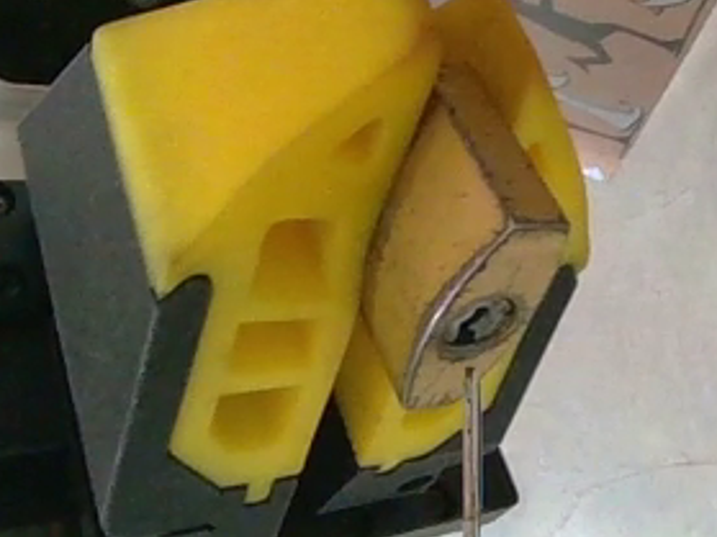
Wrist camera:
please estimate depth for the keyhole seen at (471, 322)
The depth is 106 millimetres.
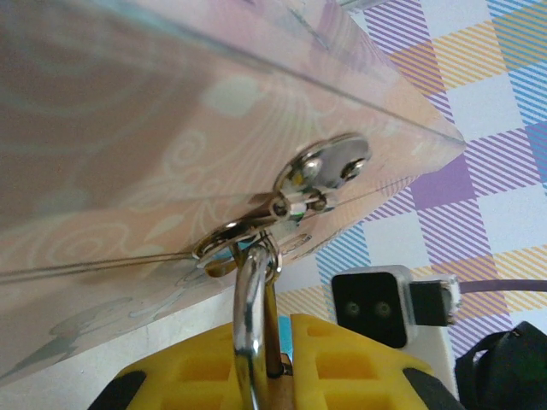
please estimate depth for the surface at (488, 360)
The depth is 202 millimetres.
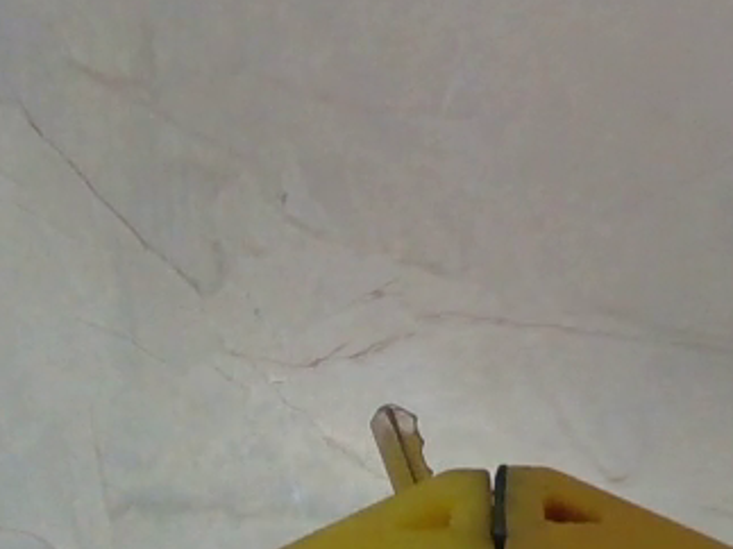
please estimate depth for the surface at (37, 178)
The depth is 192 millimetres.
